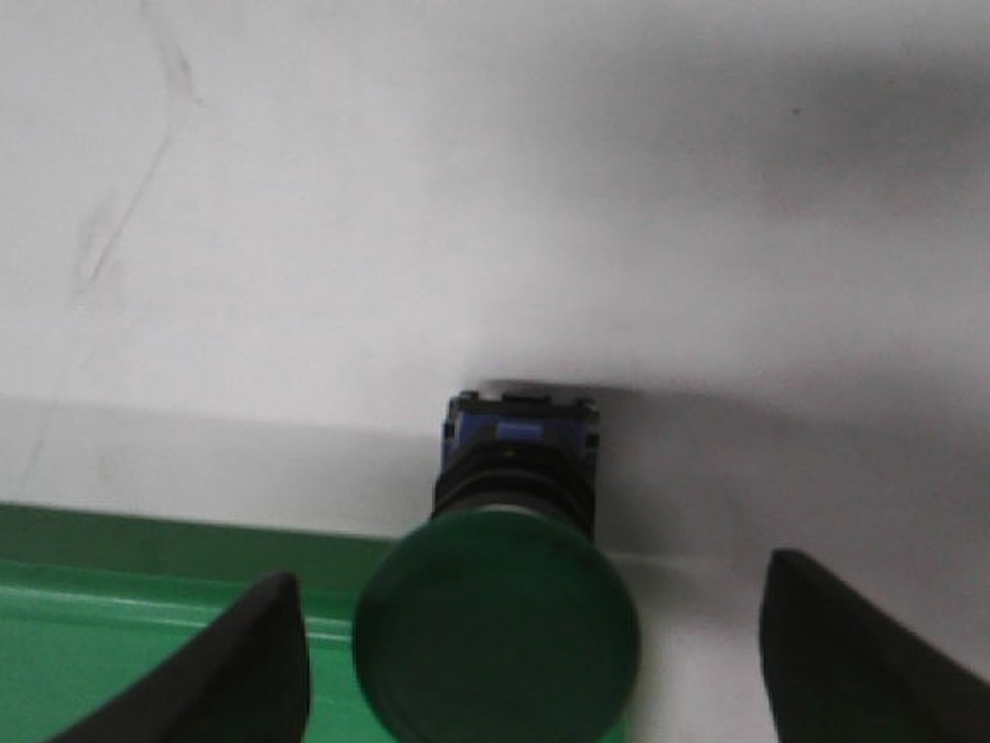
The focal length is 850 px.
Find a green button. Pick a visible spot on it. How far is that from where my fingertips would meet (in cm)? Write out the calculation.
Where the fingertips would meet: pixel (546, 628), depth ≈ 11.7 cm
Green button: pixel (498, 622), depth ≈ 11.3 cm
Ahead = object depth − fingertip depth = 11.3 − 11.7 = -0.4 cm
Right of the fingertips ≈ -0.6 cm
Down from the fingertips ≈ -0.2 cm
Straight-line distance = √(ahead² + right² + down²) = √((-0.4)² + (-0.6)² + (-0.2)²) = 0.7 cm
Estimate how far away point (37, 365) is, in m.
0.186
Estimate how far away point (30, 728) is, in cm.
20.5
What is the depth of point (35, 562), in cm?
16.8
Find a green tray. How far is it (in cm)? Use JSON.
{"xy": [90, 596], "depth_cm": 16.7}
